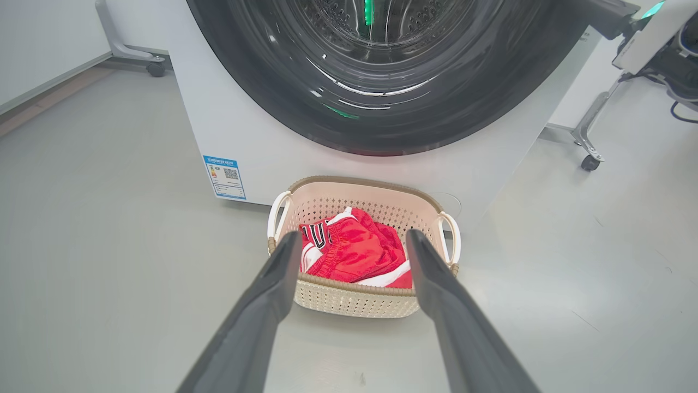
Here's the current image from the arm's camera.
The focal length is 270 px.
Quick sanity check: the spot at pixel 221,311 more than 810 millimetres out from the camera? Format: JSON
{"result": false}
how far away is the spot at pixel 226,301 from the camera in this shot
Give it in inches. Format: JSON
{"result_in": 17}
